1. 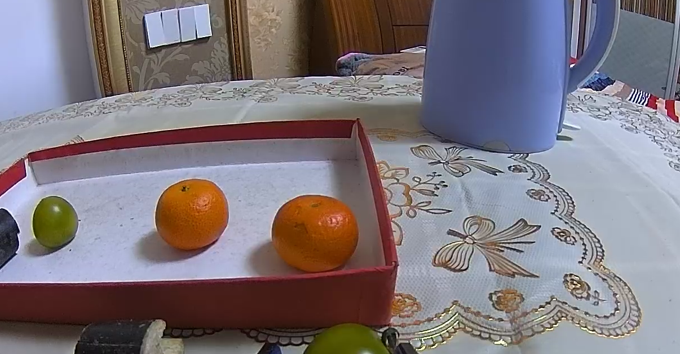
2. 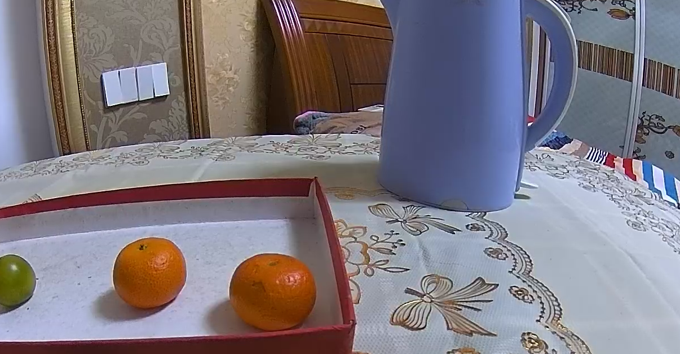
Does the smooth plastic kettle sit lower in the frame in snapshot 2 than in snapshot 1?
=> yes
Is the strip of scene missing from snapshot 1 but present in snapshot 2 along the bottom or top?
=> top
